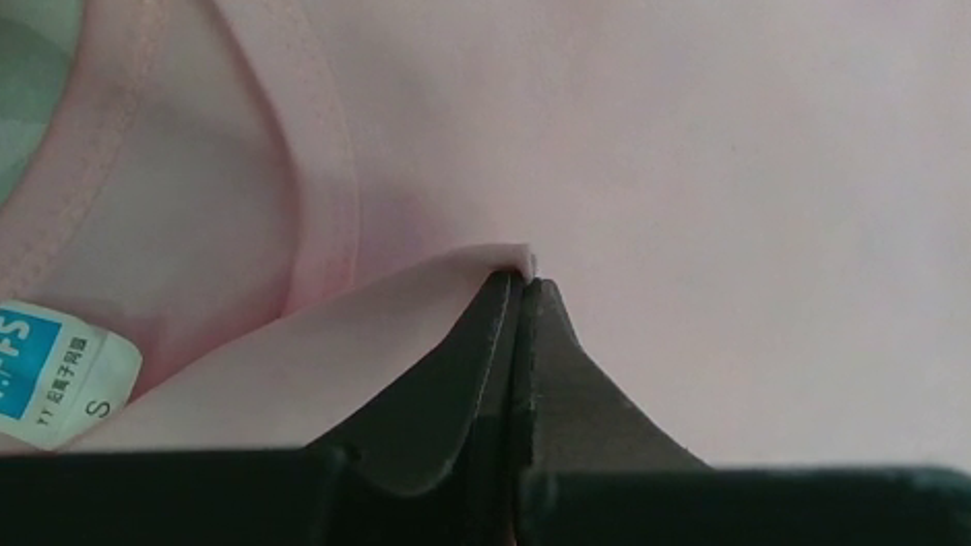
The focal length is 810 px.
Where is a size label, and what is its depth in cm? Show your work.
Pixel: (42, 375)
Edge pixels: (15, 437), (68, 315)
Apparent span = sqrt((68 - 15)^2 + (437 - 315)^2) = 133 px
Real span ≈ 2.5 cm
Distance = focal length * real span / apparent span = 810 * 2.5 / 133 = 15.2 cm
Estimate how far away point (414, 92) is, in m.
0.17
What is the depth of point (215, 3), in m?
0.15
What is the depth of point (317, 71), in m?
0.16
